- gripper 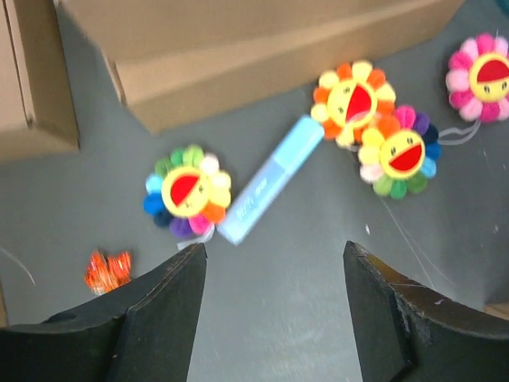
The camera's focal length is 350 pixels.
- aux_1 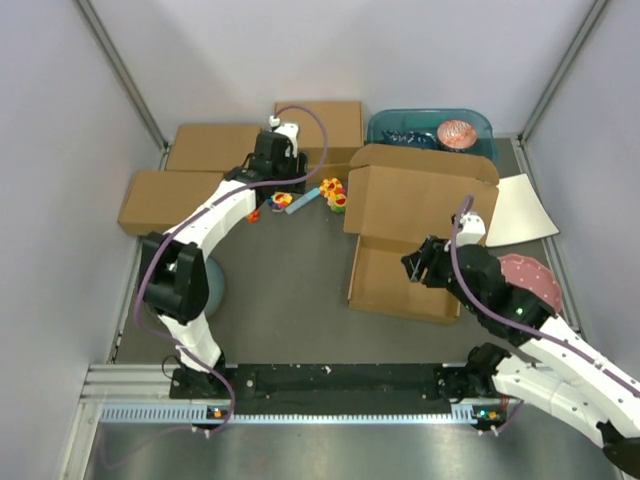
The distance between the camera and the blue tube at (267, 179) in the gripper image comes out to 28.2 cm.
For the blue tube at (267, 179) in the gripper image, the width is 2.4 cm.
